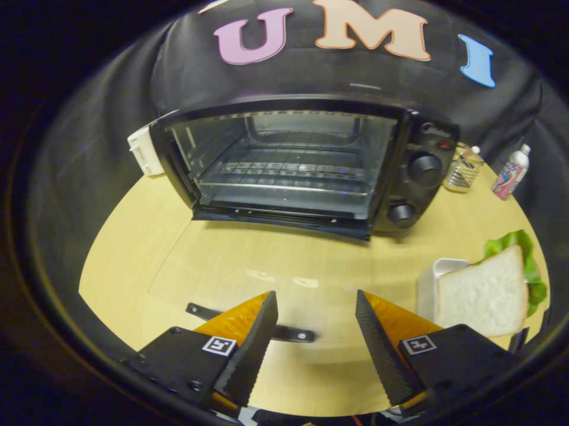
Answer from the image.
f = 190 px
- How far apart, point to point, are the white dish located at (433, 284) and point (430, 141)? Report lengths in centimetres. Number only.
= 16.6
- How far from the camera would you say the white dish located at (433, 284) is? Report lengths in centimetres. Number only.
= 14.5
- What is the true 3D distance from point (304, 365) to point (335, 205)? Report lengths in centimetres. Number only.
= 23.5
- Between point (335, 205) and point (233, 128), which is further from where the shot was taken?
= point (233, 128)
